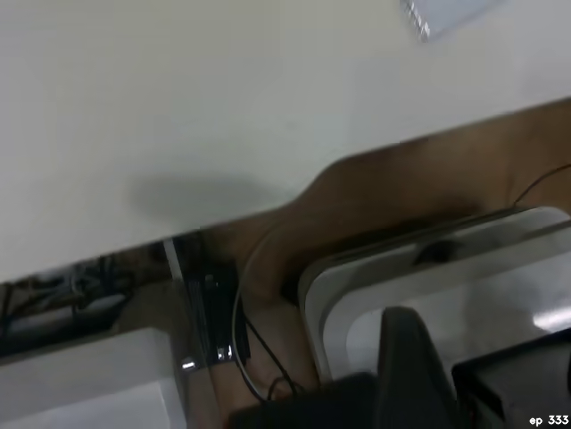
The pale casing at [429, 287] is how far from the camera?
737 millimeters.
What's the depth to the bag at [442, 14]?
444 millimeters.
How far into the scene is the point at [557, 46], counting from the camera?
459 millimeters.
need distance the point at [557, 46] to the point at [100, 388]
599 millimeters.
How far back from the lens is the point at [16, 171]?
416 millimeters.
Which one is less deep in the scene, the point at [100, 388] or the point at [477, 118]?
The point at [477, 118].
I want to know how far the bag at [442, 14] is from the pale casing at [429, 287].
394 millimeters.
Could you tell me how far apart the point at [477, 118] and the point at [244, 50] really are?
200 millimeters.
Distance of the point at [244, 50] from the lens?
428 millimeters.
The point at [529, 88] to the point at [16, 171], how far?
414 millimeters.
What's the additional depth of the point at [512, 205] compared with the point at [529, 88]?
873 millimeters.
